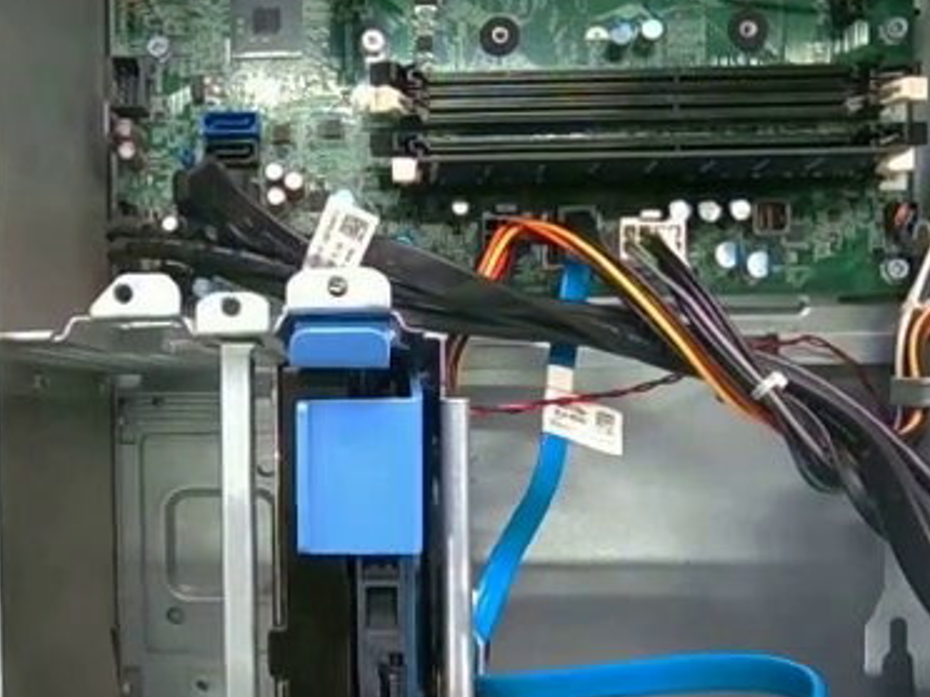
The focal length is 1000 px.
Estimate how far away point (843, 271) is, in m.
0.30
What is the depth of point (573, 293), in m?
0.27
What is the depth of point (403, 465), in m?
0.17
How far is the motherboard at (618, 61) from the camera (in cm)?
30.2
